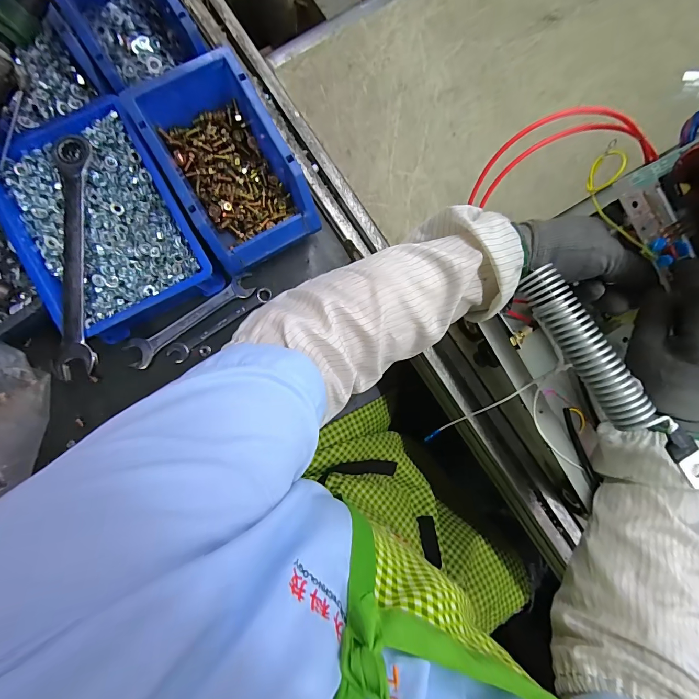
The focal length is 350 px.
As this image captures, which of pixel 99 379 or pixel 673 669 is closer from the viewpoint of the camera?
pixel 673 669

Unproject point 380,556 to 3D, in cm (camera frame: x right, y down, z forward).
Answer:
(2.2, 14.8, 24.9)

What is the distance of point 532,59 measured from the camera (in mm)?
450

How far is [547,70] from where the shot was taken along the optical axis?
1.480 ft

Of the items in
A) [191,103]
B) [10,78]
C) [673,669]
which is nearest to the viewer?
[673,669]

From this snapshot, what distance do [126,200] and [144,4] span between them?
223mm

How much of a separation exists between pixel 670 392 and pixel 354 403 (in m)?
0.374

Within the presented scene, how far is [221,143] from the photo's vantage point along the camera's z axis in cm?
38.3

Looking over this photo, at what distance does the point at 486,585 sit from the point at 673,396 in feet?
1.374

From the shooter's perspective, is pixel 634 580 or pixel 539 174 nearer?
pixel 634 580

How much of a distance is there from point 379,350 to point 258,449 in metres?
0.135

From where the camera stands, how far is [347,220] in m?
0.422

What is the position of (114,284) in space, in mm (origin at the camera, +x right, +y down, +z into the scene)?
(-231, -64, 343)

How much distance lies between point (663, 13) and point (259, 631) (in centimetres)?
79.4

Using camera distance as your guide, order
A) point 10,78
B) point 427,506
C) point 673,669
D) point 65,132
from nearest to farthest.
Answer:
point 673,669 → point 10,78 → point 65,132 → point 427,506

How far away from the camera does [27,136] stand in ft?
1.070

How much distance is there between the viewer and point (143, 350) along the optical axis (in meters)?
0.376

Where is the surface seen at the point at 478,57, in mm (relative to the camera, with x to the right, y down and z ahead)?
(164, -372, 444)

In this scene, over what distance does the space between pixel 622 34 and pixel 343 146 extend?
41.4 centimetres

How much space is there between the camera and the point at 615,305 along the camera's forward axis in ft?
1.060

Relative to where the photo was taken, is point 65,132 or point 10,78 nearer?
point 10,78

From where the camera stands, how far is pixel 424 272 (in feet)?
0.909

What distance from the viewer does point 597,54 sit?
0.460 meters
